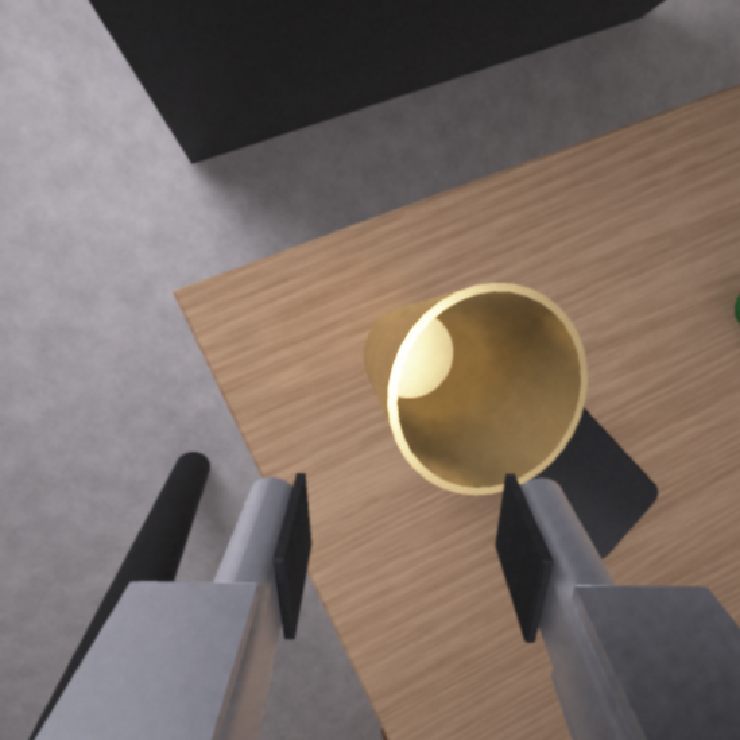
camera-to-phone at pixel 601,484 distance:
29.5 cm
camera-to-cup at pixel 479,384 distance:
23.0 cm
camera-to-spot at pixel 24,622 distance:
114.4 cm
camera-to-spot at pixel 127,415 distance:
110.8 cm
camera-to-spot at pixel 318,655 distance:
136.4 cm
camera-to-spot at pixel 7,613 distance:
113.1 cm
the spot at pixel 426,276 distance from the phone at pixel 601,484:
18.8 cm
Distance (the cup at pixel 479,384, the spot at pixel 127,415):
111.5 cm
